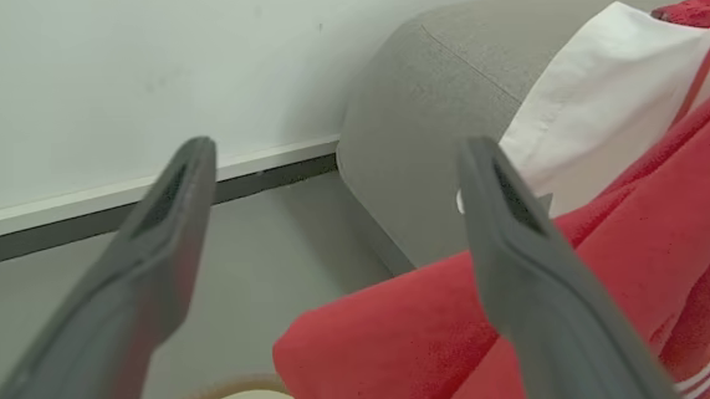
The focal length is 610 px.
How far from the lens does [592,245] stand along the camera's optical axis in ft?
0.658

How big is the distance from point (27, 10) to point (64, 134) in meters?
0.142

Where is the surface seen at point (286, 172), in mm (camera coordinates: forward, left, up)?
(850, 96, 39)

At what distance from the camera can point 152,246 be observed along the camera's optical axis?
0.086 metres

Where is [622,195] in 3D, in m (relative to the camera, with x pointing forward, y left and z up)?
(0.209, -0.091, 0.002)

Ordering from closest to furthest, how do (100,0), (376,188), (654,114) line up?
(654,114), (100,0), (376,188)

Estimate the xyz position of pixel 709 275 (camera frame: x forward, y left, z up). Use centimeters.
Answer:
(23.5, -13.5, -2.9)

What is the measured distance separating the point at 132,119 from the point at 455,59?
35.3 cm

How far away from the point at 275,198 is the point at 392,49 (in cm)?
29.5

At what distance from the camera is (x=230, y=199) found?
81.7 centimetres

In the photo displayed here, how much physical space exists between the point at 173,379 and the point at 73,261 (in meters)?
0.184

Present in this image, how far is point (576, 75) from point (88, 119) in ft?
1.668

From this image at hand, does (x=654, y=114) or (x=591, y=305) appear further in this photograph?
(x=654, y=114)

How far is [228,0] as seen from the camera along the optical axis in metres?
0.626

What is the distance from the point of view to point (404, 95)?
0.637m

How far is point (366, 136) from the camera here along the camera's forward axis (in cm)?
68.7

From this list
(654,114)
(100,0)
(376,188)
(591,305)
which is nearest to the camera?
(591,305)

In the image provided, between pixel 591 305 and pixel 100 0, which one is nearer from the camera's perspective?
pixel 591 305

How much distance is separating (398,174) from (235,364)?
263 mm

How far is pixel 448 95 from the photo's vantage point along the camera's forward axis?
60.1 centimetres

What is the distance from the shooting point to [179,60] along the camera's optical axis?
63.5 cm

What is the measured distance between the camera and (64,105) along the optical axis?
58.4cm
